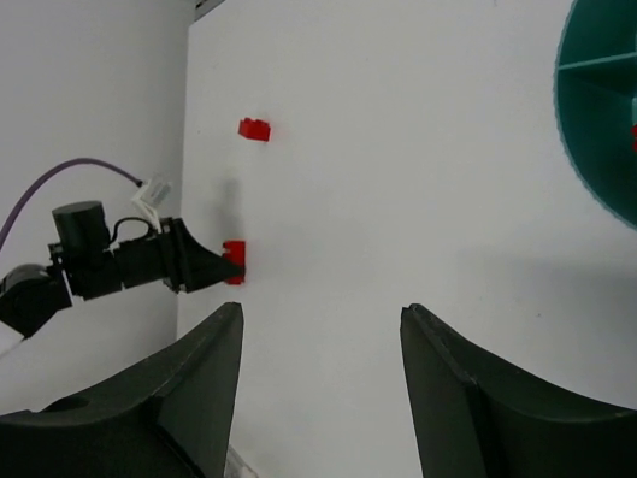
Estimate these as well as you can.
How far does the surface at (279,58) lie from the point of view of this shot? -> Measured from the camera, the surface at (279,58) is 61.0 cm away.
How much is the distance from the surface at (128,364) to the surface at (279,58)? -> Between the surface at (128,364) and the surface at (279,58), the distance is 73.9 cm.
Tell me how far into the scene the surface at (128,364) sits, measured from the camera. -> Measured from the camera, the surface at (128,364) is 101.8 cm away.
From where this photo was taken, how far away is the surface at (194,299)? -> The camera is separated from the surface at (194,299) by 88.2 cm.
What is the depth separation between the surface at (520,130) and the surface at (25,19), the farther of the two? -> Relative to the camera, the surface at (25,19) is deeper than the surface at (520,130) by 51.5 cm.
